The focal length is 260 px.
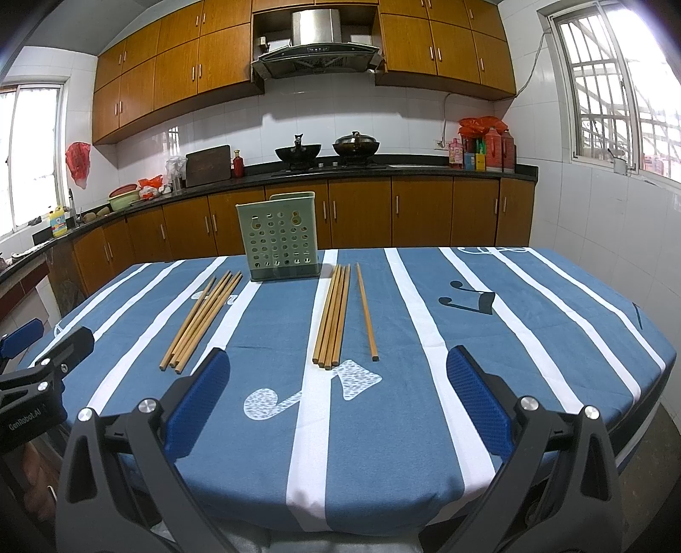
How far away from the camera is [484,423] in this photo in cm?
7.2

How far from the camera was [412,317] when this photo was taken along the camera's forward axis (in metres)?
0.339

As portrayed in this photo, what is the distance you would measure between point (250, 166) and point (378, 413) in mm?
2119

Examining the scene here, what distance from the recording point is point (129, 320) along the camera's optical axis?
34.9cm

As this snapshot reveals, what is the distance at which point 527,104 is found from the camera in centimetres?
129.5

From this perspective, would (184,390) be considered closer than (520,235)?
Yes

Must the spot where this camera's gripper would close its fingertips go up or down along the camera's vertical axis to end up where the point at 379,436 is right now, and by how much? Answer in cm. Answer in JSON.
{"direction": "down", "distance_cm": 9.5}

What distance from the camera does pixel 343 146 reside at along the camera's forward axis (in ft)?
5.252

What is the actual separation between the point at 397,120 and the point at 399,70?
49.9 cm

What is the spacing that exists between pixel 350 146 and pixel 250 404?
1688 mm

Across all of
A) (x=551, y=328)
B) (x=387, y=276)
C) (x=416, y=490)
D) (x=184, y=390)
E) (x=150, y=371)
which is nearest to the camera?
(x=184, y=390)

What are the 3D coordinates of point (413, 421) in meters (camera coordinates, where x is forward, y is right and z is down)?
(0.196, 0.064, 0.125)

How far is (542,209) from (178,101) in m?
2.828

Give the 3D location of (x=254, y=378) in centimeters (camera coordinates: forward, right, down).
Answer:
(25.1, -8.9, 10.6)

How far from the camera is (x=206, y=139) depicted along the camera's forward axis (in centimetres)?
178.3

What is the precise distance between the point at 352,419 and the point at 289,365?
0.322ft

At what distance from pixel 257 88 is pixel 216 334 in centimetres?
196.0

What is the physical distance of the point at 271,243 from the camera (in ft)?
1.447

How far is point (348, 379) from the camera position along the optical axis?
24.9 centimetres

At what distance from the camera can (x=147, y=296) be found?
1.416 ft

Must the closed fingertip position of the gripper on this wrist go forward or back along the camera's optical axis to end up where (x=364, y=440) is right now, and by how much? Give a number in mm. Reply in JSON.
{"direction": "forward", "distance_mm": 54}

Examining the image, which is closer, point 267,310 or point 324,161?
point 267,310

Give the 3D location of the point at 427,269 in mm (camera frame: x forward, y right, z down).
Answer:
(481, 168, -16)

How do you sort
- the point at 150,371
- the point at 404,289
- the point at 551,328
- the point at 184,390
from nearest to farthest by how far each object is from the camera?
1. the point at 184,390
2. the point at 150,371
3. the point at 551,328
4. the point at 404,289

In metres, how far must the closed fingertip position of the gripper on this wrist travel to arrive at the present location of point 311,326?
0.211

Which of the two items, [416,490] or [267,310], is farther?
[267,310]

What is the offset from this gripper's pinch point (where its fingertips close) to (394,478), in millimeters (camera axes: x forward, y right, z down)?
(19, 40, 112)
